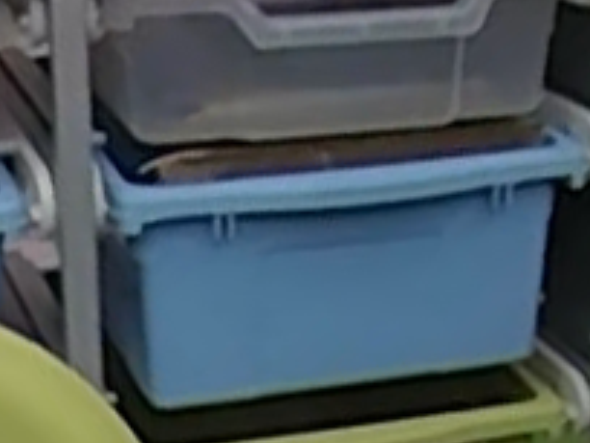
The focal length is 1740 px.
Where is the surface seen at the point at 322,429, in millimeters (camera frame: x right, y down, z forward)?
(18, 133, 1108)

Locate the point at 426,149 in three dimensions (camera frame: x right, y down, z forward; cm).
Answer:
(7.8, -4.3, 102.8)

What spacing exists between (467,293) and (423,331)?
3.7 centimetres

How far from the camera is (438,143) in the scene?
3.383ft

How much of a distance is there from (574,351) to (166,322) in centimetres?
28.3

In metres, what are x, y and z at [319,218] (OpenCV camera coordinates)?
(0.015, -0.002, 1.027)

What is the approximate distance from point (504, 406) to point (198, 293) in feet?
0.80

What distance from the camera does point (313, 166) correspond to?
3.325ft

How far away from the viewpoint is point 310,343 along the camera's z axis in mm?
1062

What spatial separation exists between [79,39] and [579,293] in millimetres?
372

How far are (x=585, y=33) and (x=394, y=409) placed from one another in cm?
27.9

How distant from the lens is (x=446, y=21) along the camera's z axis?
3.233ft

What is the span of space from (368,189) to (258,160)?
0.07 metres

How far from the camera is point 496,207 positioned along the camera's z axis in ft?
3.40

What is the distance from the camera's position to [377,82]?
101.5 centimetres

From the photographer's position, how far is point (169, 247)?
99.7 centimetres

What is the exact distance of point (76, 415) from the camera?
1.593ft

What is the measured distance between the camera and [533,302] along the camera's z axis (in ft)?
3.65
